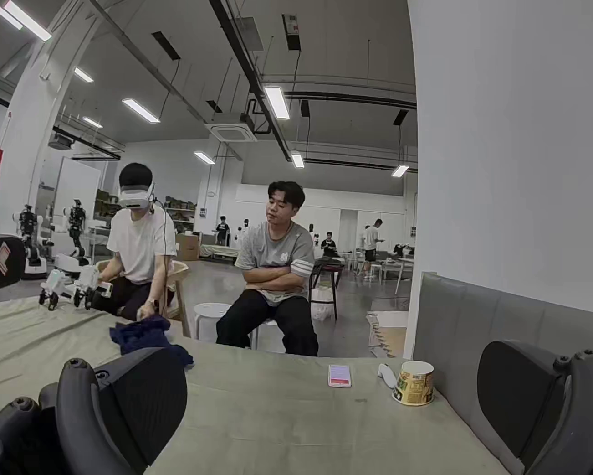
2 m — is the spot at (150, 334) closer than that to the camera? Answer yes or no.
yes

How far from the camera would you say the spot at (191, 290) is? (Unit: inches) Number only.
159.3

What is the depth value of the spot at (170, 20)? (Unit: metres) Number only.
3.940

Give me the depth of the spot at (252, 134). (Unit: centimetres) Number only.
582.2

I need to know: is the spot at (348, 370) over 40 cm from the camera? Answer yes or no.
yes

